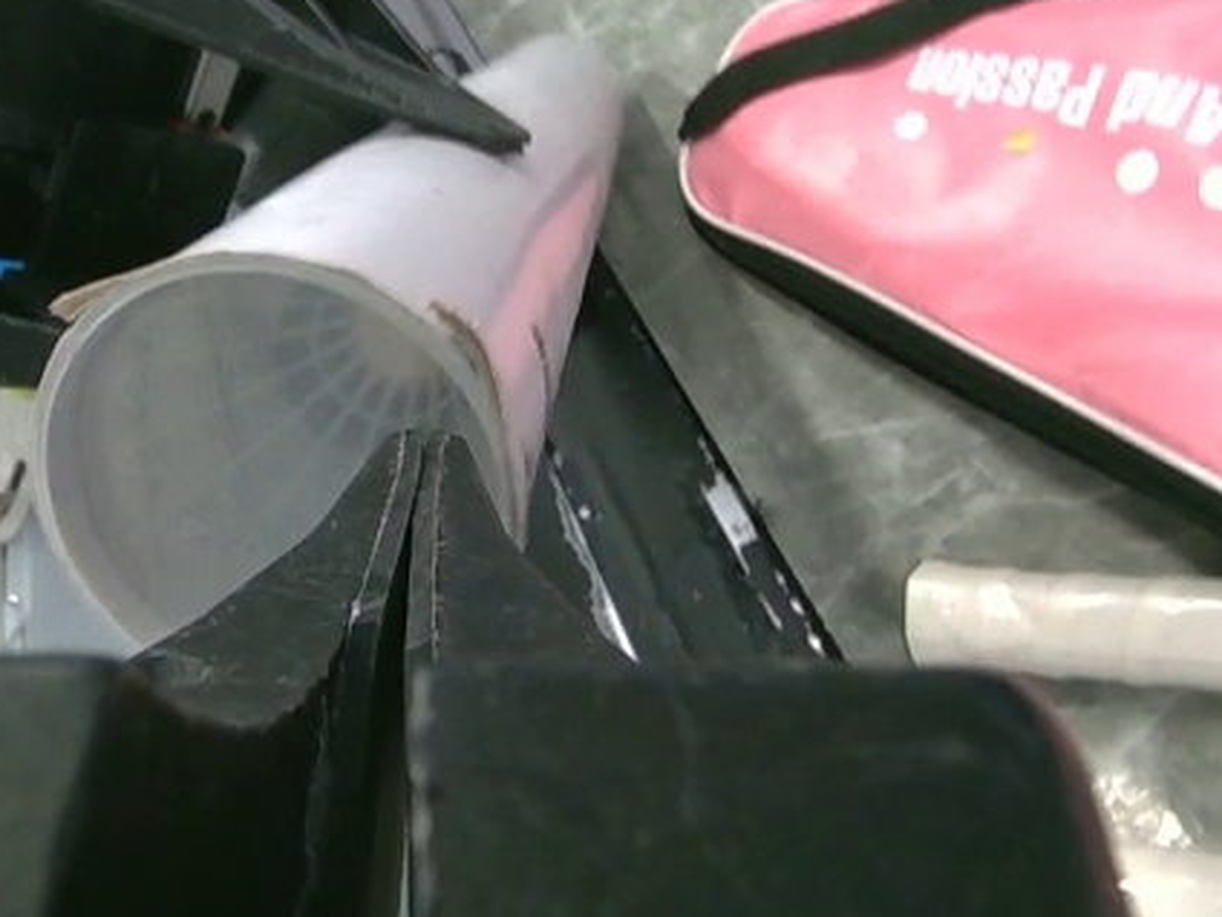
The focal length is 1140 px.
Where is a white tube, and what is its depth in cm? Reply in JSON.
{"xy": [1214, 635], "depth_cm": 25.5}
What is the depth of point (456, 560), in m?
0.10
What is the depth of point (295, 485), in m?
0.18
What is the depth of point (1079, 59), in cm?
33.5
